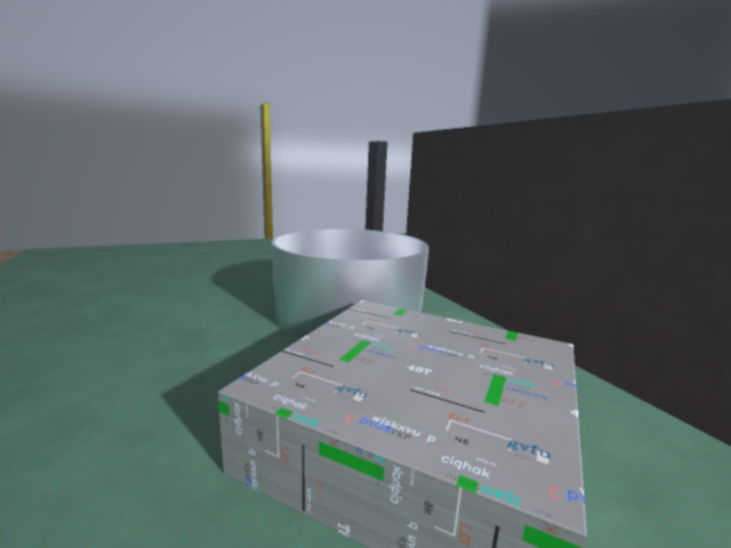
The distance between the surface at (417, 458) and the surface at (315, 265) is 29.3cm.
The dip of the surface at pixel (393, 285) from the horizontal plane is 89°.
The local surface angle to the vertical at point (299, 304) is 2°.
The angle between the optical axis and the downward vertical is 74°.
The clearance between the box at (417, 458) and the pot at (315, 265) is 1.6cm.
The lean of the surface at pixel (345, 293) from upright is 1°.
